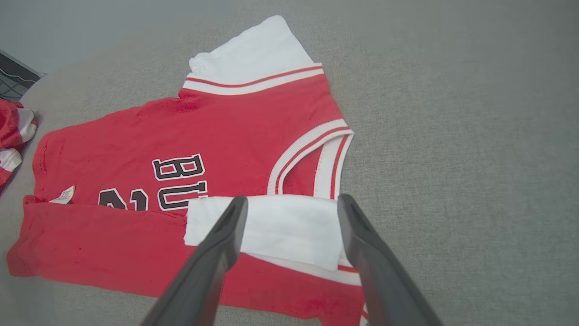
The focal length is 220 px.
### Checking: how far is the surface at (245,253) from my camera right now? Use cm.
About 18.6 centimetres.

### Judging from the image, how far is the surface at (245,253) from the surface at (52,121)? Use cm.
About 43.7 centimetres.

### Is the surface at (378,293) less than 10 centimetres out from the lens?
Yes

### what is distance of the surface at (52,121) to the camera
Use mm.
Looks like 367 millimetres.

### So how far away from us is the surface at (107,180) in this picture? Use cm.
Close to 26.1 centimetres.

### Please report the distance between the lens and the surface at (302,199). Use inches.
It's 6.8 inches away.

